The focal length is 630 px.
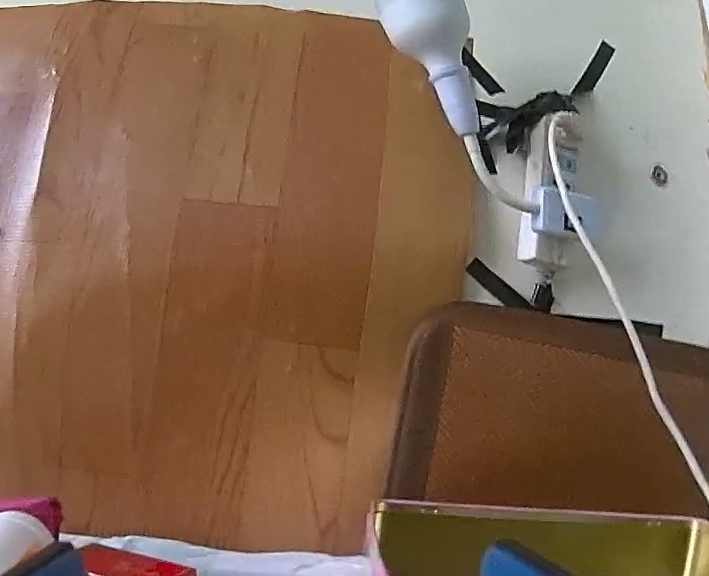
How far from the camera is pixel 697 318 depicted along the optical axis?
25.00 inches

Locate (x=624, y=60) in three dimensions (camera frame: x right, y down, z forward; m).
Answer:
(0.325, -0.283, 0.685)

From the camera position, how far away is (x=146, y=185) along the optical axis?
22.55 inches

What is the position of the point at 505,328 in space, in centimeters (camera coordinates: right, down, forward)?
(14.0, 3.5, 57.8)

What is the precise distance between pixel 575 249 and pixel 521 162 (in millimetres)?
102

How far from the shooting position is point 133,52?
60.2 centimetres

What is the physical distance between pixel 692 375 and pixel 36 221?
0.68m

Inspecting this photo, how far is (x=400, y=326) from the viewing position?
58.2cm

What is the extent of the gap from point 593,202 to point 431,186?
155 mm

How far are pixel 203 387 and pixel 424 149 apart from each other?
30.8cm

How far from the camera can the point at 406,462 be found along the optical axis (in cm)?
55.5

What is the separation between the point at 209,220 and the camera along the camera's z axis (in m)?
0.57

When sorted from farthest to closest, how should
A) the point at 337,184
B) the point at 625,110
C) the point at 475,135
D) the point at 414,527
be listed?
the point at 625,110, the point at 337,184, the point at 475,135, the point at 414,527

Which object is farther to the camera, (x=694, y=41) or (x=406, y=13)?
(x=694, y=41)

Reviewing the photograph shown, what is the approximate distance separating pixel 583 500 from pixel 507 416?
11.5cm

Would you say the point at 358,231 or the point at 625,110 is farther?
the point at 625,110

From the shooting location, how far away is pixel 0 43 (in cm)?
59.7

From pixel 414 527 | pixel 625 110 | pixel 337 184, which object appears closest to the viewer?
pixel 414 527

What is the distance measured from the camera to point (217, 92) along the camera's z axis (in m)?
0.60

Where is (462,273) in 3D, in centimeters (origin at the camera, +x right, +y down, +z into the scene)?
(10.1, -1.6, 59.3)

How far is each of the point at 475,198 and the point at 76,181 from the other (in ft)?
1.27

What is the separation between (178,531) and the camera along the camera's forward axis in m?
0.54
